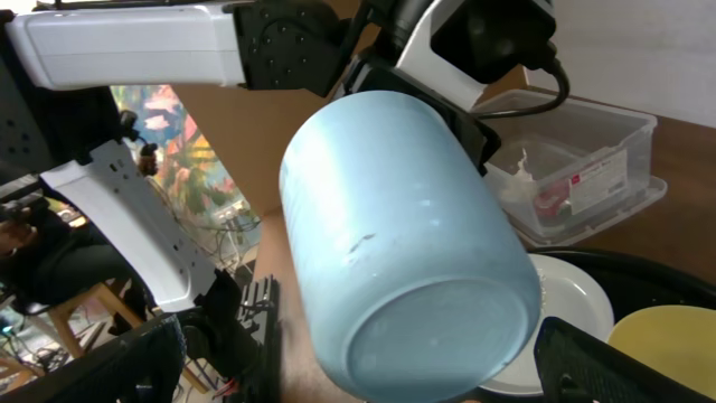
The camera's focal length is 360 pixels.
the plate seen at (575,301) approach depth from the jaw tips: 0.24m.
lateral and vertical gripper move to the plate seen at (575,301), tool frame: 0.24m right / 0.19m down.
